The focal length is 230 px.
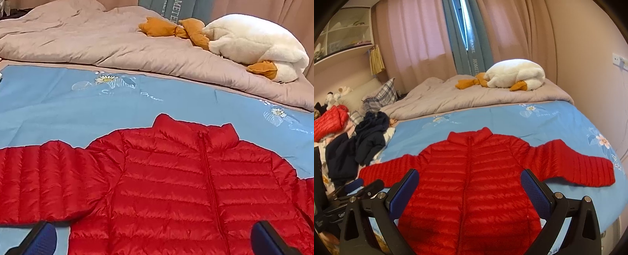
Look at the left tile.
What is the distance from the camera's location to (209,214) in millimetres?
340

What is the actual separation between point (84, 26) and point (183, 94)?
1.943 feet

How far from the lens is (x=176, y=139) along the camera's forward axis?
465mm

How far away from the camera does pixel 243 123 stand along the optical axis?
2.067 feet

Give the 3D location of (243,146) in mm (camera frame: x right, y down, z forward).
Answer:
(189, 38, 480)

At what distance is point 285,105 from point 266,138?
0.331 m

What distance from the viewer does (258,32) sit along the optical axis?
32.37 inches

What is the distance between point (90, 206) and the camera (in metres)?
0.306

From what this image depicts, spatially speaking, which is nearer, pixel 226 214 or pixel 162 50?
pixel 226 214

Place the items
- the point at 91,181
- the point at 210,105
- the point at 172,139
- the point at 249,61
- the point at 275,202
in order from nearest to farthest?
the point at 91,181
the point at 275,202
the point at 172,139
the point at 210,105
the point at 249,61

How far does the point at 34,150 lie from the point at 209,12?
1346 millimetres

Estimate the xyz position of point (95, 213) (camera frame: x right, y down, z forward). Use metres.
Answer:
(-0.088, 0.121, 0.308)

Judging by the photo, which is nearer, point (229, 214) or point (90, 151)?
point (229, 214)

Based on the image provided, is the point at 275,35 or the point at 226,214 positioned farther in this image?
the point at 275,35

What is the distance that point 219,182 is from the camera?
1.320 ft

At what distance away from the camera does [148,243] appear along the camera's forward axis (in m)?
0.276

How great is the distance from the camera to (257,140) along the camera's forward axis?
1.877ft

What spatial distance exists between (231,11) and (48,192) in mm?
1452

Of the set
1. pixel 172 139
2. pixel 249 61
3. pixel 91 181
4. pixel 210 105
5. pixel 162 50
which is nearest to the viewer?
pixel 91 181

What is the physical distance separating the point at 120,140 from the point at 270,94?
2.133ft

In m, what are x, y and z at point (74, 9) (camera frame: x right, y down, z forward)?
(-0.450, -0.665, 1.117)

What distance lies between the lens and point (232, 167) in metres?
0.434

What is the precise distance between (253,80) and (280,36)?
247mm
